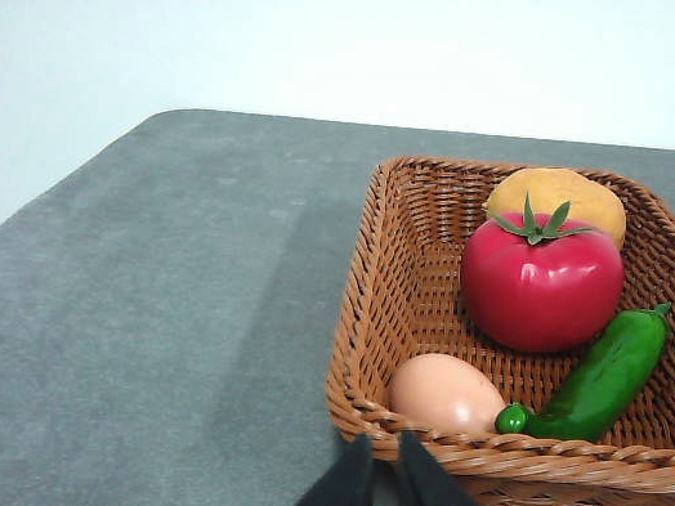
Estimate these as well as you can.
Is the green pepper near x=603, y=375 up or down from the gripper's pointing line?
Down
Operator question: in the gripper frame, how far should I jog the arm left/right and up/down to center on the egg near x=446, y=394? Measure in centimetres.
2.5 centimetres to the right, 5.3 centimetres down
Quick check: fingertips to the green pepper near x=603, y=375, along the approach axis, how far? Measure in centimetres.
15.0 centimetres
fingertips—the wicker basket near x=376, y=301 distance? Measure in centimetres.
16.9 centimetres
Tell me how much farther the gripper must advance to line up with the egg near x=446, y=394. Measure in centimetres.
12.1 centimetres
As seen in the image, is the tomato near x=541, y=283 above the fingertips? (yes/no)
Yes
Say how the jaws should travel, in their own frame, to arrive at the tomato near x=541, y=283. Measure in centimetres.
8.0 centimetres to the right, 2.3 centimetres down, 18.6 centimetres forward
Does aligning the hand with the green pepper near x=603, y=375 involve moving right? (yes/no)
Yes
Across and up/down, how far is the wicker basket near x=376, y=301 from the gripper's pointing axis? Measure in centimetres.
0.6 centimetres to the left, 2.6 centimetres down
